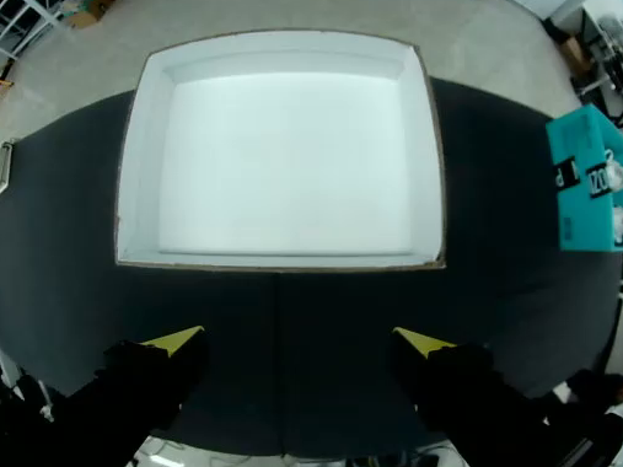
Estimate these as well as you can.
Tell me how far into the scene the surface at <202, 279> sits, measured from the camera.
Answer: 13.6 in
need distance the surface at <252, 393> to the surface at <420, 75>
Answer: 20.4 in
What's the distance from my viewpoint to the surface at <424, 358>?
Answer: 3.0 in
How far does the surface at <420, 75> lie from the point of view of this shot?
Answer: 10.5 in
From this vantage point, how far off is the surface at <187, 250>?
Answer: 13.5 in
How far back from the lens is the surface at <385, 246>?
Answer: 13.9 in
